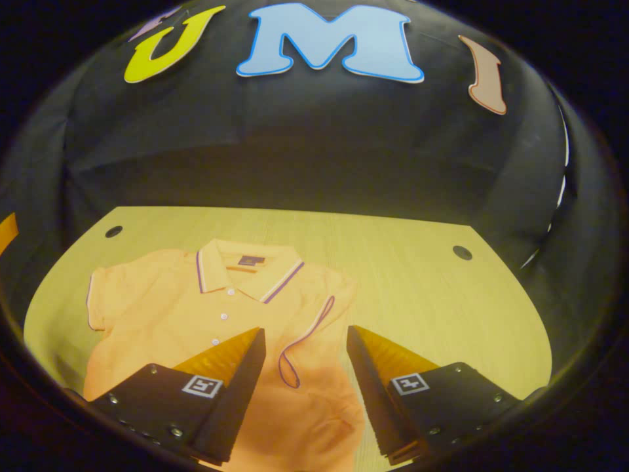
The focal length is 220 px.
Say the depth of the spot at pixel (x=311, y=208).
The camera is 493 millimeters from the spot at pixel (x=311, y=208).
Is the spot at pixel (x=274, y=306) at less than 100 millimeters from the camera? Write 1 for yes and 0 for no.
0
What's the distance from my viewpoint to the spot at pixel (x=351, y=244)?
Depth: 399 millimeters.
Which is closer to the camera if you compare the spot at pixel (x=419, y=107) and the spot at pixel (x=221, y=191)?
That's the spot at pixel (x=419, y=107).
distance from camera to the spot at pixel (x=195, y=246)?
348 millimeters, roughly.
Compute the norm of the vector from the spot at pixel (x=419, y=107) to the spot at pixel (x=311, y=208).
approx 364 millimeters
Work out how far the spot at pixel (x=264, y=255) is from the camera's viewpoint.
Estimated at 338 millimeters.
